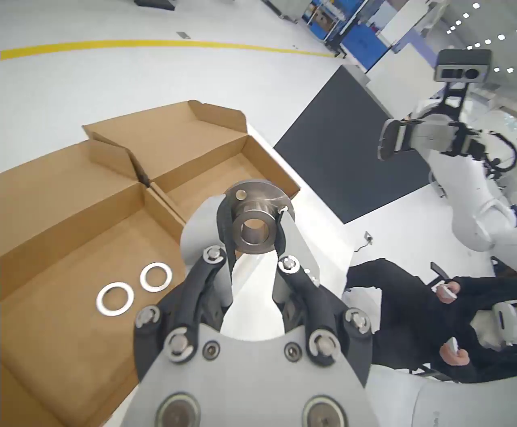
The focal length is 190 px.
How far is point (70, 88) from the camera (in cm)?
113.0
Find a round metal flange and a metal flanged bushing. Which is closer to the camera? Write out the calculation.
Round metal flange: pixel (101, 307), depth ≈ 27.7 cm
Metal flanged bushing: pixel (257, 202), depth ≈ 12.8 cm
Comparison: 12.8 < 27.7
Answer: metal flanged bushing
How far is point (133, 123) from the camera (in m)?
0.486
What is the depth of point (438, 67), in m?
0.242
